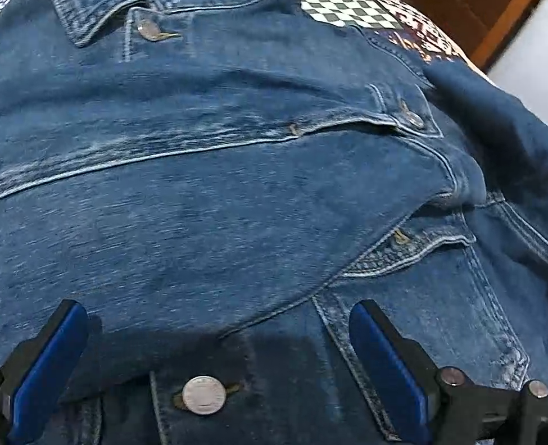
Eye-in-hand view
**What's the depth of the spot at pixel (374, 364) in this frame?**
9.3 centimetres

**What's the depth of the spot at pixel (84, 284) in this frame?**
12.7 centimetres

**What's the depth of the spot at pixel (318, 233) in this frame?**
17.3 centimetres

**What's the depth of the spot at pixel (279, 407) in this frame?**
12.3 centimetres

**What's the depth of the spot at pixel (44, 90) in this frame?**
14.7 centimetres

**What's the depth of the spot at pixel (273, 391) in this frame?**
12.8 centimetres

